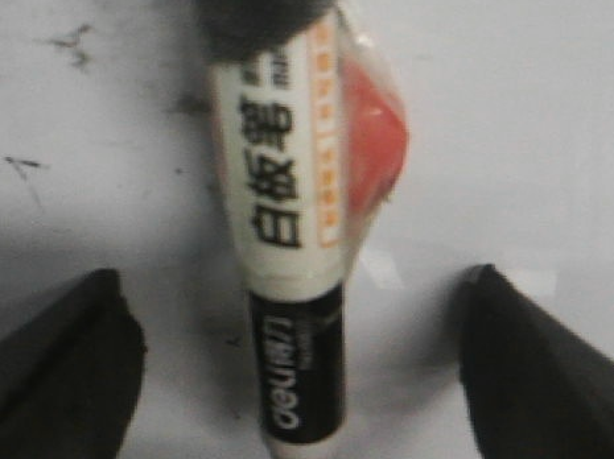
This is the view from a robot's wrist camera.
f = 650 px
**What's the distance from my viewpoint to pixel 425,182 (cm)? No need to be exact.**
~11 cm

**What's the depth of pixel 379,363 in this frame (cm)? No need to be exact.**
~13 cm

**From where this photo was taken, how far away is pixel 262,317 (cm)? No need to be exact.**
~10 cm

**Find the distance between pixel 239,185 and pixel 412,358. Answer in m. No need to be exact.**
~0.06 m

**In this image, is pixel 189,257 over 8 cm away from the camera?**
Yes

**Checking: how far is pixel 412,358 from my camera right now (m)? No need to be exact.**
~0.13 m

